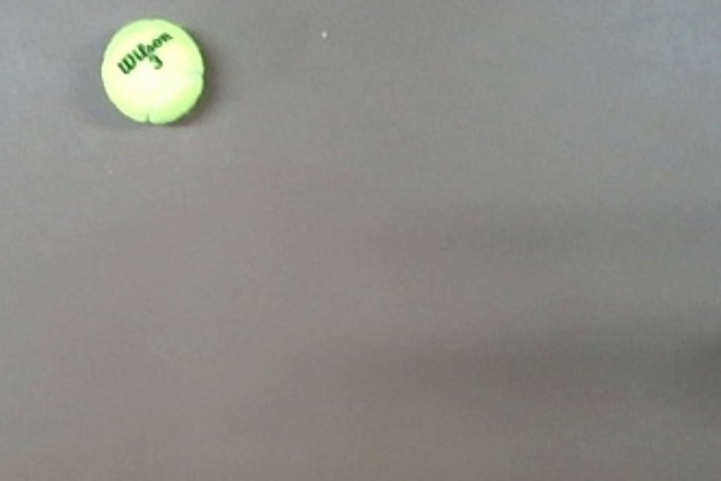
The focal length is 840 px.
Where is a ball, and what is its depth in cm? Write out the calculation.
Location: (152, 63)
Edges: (152, 20), (152, 122)
Size in pixels = 122 − 20 = 102 px
Actual size ≈ 6.5 cm
Distance = focal length × actual size / size in pixels = 840 × 6.5 / 102 = 53.5 cm
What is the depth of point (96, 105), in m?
0.614
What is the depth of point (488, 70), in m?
0.603
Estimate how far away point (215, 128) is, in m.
0.616
